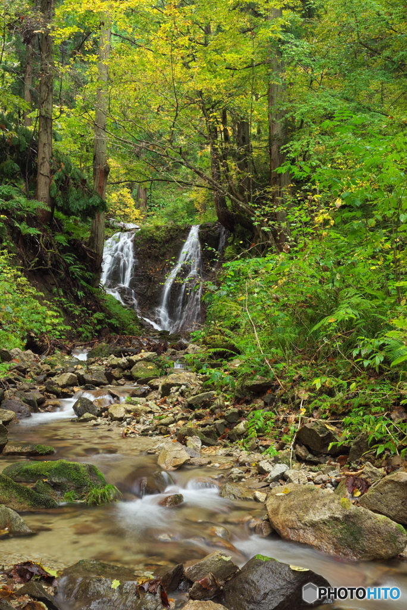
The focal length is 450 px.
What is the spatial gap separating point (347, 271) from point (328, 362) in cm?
103

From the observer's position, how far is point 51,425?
249 inches

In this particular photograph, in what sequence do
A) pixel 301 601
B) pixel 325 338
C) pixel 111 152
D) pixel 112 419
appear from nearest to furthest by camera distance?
pixel 301 601 → pixel 325 338 → pixel 112 419 → pixel 111 152

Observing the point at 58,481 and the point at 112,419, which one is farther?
the point at 112,419

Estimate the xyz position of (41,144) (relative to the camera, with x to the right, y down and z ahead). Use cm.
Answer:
(-444, -441, 1235)

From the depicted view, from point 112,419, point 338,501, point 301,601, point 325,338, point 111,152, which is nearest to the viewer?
point 301,601

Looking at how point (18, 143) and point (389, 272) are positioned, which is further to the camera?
point (18, 143)

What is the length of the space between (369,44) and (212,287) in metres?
9.96

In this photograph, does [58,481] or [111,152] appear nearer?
[58,481]

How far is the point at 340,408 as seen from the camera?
14.7ft

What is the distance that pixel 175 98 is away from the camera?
1100 cm

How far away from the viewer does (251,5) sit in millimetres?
14953

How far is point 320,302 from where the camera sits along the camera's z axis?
5.29m

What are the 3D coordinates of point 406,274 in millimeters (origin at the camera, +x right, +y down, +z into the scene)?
(2226, -337, 4934)

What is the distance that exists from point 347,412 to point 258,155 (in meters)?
13.4

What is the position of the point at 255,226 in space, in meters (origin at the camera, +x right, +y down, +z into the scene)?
(1.50, -2.28, 12.97)

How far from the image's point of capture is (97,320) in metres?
12.9

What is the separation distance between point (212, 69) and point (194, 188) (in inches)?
146

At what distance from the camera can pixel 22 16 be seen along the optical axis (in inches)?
418

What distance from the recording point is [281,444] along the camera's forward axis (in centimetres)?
480

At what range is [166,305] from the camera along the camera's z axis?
16.9m

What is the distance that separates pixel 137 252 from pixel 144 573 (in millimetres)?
16727

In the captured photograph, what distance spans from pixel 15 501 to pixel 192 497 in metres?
1.54
